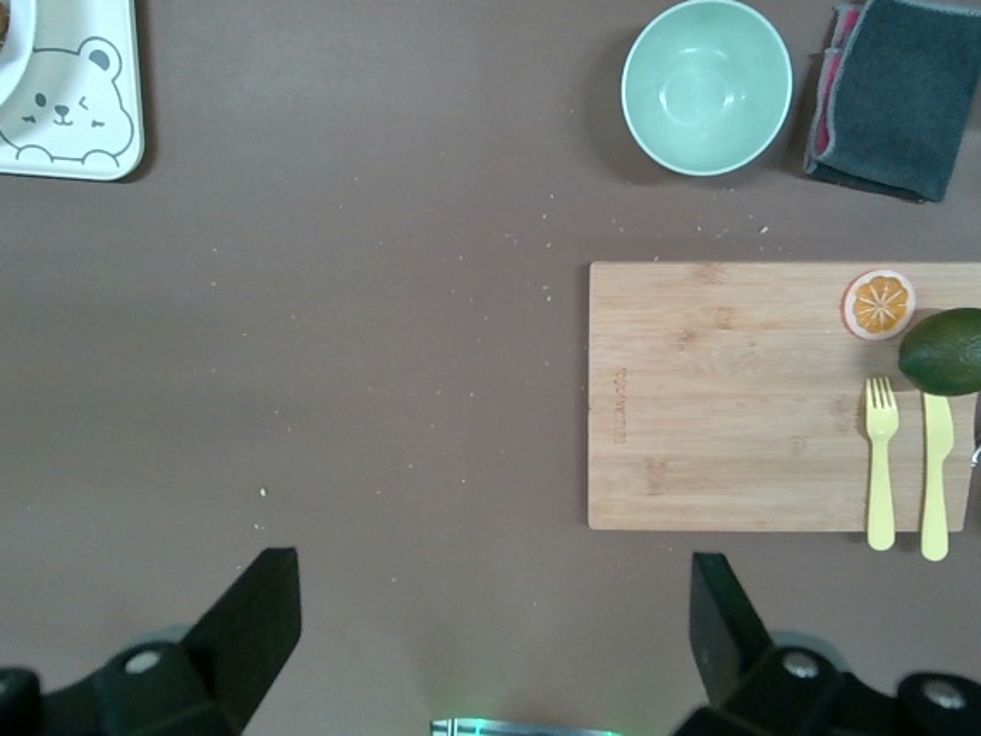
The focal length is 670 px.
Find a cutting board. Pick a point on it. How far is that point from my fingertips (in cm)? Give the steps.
Where the fingertips would meet: pixel (501, 568), depth ≈ 16.4 cm
Cutting board: pixel (748, 401), depth ≈ 55.8 cm
Forward = object depth - fingertip depth = 55.8 - 16.4 = 39.4 cm
Right of the fingertips ≈ 18.1 cm
Down from the fingertips ≈ 0.4 cm
Total distance = √(forward² + right² + down²) = √(39.4² + 18.1² + 0.4²) = 43.4 cm
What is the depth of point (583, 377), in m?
0.575
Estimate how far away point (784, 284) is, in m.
0.535
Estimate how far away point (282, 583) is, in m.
0.141
